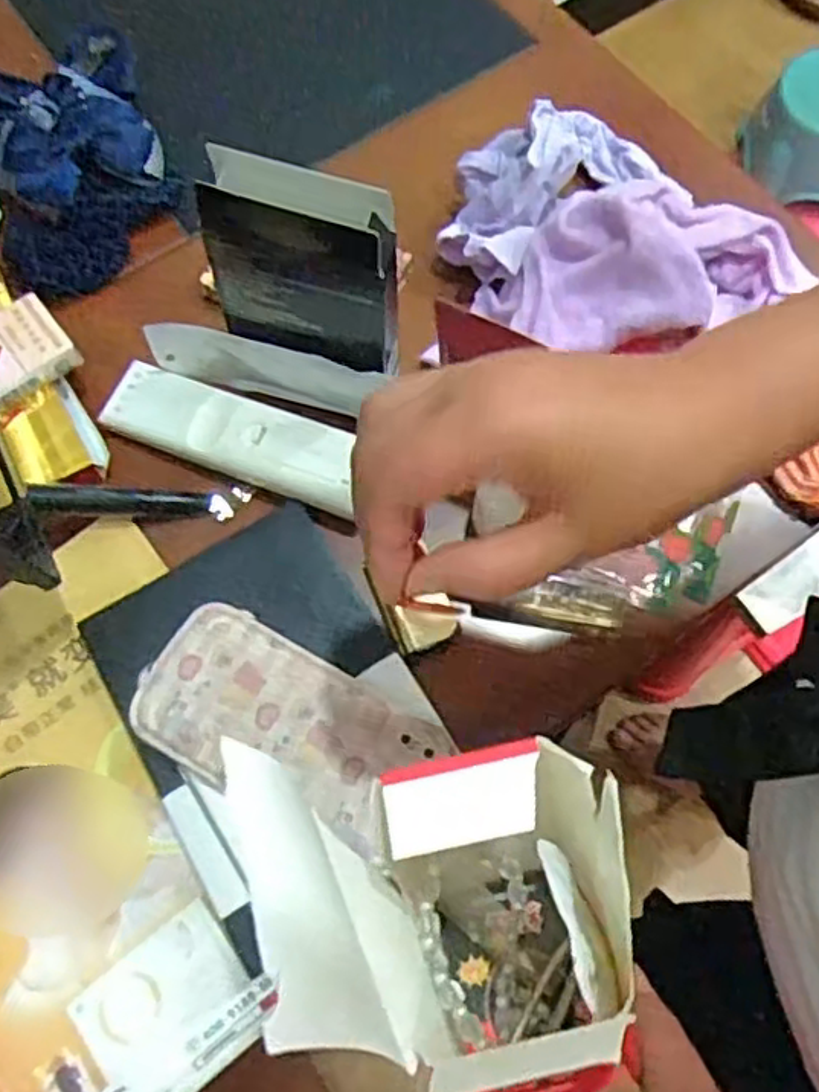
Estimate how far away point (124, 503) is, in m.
0.514
